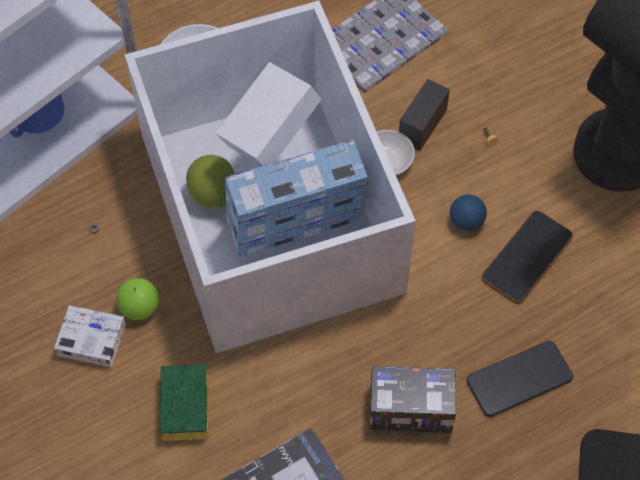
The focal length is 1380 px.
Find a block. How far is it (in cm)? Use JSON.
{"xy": [424, 113], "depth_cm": 216.1}
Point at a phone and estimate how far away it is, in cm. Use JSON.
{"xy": [519, 378], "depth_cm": 200.0}
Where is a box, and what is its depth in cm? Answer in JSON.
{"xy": [90, 336], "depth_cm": 201.4}
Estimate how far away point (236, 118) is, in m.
1.993
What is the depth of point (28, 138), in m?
2.192
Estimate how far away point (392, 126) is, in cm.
222.0
